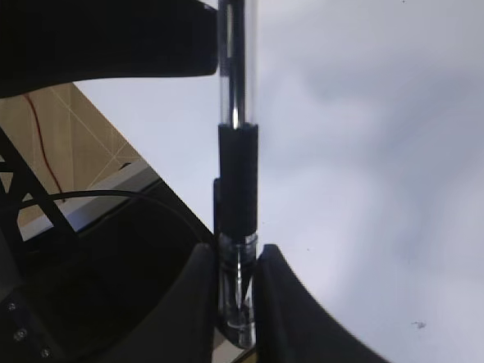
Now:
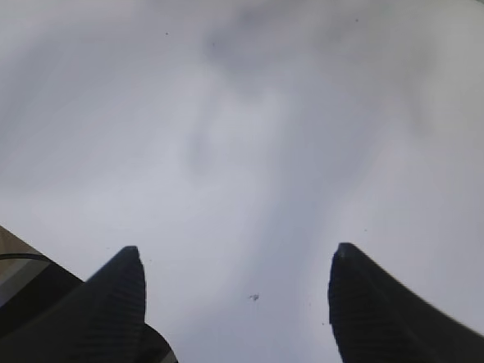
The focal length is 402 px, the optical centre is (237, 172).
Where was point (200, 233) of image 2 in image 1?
[375, 237]
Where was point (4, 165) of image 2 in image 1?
[171, 104]
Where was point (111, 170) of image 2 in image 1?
[290, 141]
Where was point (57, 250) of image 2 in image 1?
[205, 208]
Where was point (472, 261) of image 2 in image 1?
out of view
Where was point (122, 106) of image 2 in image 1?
[324, 75]
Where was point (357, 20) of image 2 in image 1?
out of view
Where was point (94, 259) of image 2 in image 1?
hidden
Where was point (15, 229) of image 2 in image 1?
[166, 174]
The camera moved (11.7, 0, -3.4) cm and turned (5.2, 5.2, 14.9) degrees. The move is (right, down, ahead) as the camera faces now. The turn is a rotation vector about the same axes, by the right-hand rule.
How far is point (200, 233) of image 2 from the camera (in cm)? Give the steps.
Match in image 1: (375, 237)
Lens distortion: small
With the camera's turn undone = (375, 237) rotated by (-5.2, -5.2, -14.9) degrees = (354, 239)
Shift in x = 354 − 200 = 154 px
Pixels from centre = 354 − 237 = 117 px
Depth = (focal length × move right − pixels from centre × move ahead) ÷ shift = (402 × 11.7 − 117 × (-3.4)) ÷ 154 = (4703.4 − (-397.8)) ÷ 154 = 5101.2 ÷ 154 = 33.1 cm
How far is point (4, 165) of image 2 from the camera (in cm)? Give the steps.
Match in image 1: (171, 104)
Lens distortion: small
With the camera's turn undone = (171, 104) rotated by (-5.2, -5.2, -14.9) degrees = (123, 164)
Shift in x = 123 − 4 = 119 px
Pixels from centre = 123 − 237 = -114 px
Depth = (focal length × move right − pixels from centre × move ahead) ÷ shift = (402 × 11.7 − (-114) × (-3.4)) ÷ 119 = (4703.4 − 387.6) ÷ 119 = 4315.8 ÷ 119 = 36.3 cm
